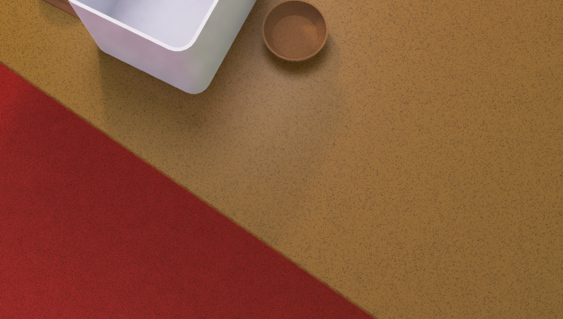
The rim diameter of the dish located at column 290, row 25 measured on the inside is 95mm.
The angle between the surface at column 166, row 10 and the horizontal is 0 deg.
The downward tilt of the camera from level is 77 deg.
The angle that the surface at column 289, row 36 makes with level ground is 0 deg.
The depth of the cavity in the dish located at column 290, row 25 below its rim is 27mm.
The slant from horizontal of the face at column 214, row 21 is 90 deg.
